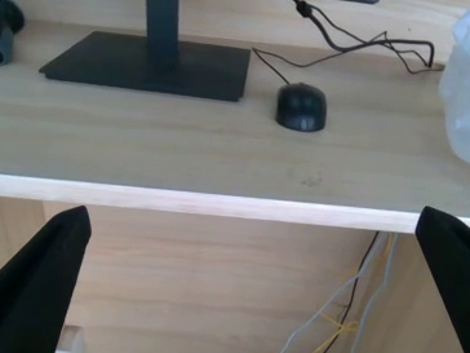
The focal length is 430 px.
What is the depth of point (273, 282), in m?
0.968
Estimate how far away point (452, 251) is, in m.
0.110
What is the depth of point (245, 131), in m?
0.410
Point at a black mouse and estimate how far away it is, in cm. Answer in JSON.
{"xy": [301, 100], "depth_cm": 42.3}
